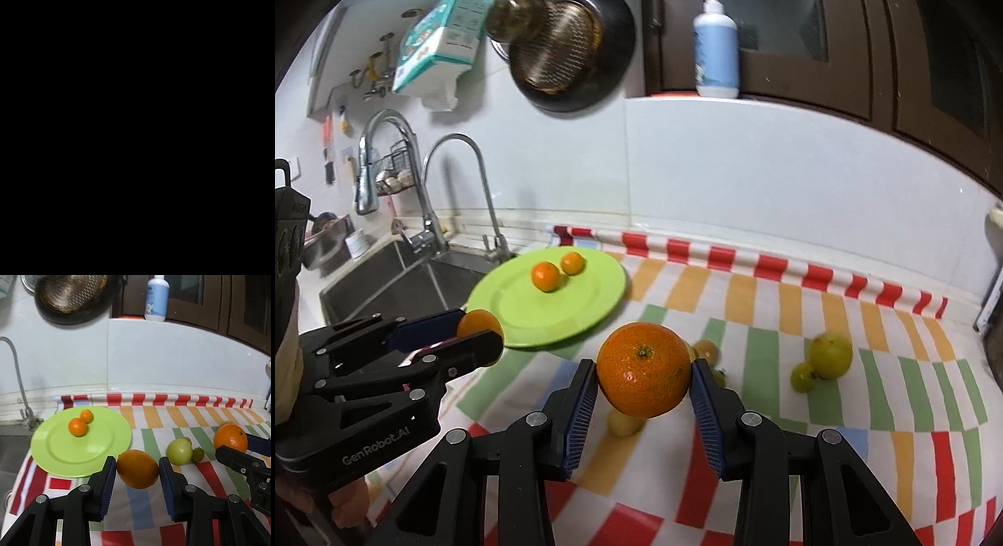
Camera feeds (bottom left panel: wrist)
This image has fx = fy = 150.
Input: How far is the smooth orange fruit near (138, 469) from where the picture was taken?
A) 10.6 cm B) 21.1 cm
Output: A) 10.6 cm
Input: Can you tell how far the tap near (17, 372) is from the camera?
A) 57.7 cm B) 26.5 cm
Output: B) 26.5 cm
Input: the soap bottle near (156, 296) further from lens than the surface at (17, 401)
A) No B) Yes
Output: A) No
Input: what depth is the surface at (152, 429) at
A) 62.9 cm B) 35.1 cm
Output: B) 35.1 cm
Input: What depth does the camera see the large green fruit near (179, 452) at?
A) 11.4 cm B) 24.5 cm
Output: B) 24.5 cm
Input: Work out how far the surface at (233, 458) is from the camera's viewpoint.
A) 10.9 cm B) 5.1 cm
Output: A) 10.9 cm
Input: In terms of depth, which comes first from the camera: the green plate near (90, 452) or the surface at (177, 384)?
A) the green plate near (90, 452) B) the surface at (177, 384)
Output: A) the green plate near (90, 452)
